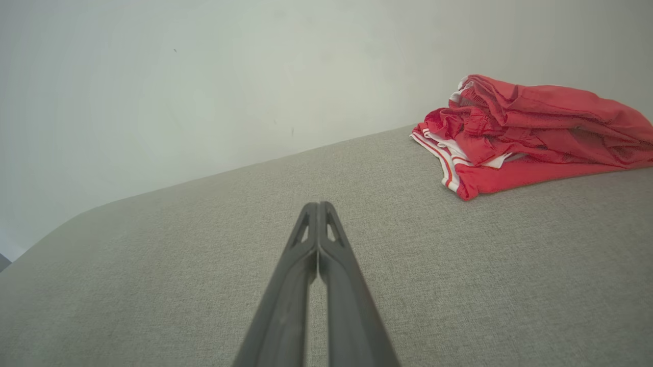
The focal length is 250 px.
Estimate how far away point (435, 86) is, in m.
0.57
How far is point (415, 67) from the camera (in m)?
0.55
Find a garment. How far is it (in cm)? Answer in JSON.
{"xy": [525, 135], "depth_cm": 24.3}
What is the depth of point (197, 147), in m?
0.66
